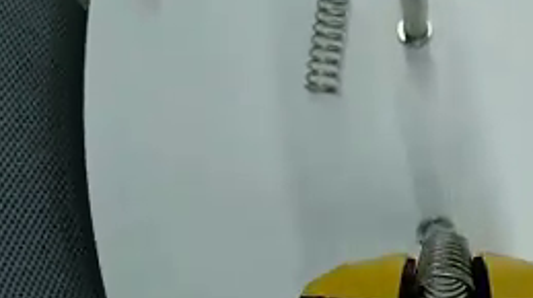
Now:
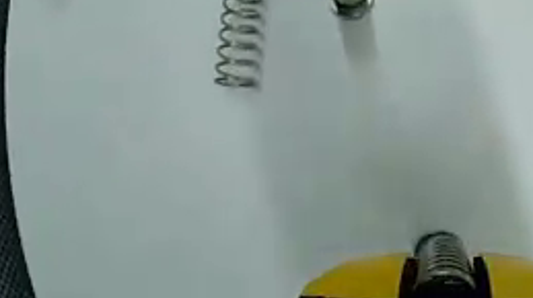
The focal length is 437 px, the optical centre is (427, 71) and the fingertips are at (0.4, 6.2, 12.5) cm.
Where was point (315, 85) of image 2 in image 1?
[384, 98]
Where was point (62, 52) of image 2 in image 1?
[150, 53]
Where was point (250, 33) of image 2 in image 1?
[334, 52]
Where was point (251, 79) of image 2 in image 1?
[334, 87]
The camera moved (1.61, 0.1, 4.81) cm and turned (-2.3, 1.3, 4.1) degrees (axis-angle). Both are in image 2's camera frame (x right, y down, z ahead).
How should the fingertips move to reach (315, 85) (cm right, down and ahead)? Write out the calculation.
In image 1: (384, 98)
Lens distortion: small
Corrected for the turn = (384, 98) rotated by (2.3, -1.3, -4.1) degrees = (375, 84)
Disparity in x = 375 - 315 = 60 px
Pixels from centre = 375 - 427 = -52 px
Depth = (focal length * move right - pixels from centre * move ahead) / disparity = (437 * 1.61 - (-52) * 4.81) / 60 = (703.57 - (-250.12)) / 60 = 953.69 / 60 = 15.9 cm
Right of the camera = (x - centre x) * depth / focal length = (315 - 427) * 15.9 / 437 = -4.1 cm
Down from the camera = (y - centre y) * depth / focal length = (85 - 71) * 15.9 / 437 = 0.5 cm
Offset = (right, down, depth) - fingertips = (-4.1, 0.5, 15.9) - (0.4, 6.2, 12.5) = (-4.5, -5.7, 3.4) cm
Would closing now pinch that exact spot? no
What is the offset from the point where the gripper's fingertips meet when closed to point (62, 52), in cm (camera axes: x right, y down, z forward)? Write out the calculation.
In image 1: (150, 53)
Lens distortion: too large to triangulate
Estimated depth: about 15.5 cm
Right of the camera: about -17.5 cm
Down from the camera: about -0.9 cm
Offset = (right, down, depth) - fingertips = (-17.5, -0.9, 15.5) - (0.4, 6.2, 12.5) = (-17.9, -7.1, 3.0) cm
Would closing now pinch that exact spot? no
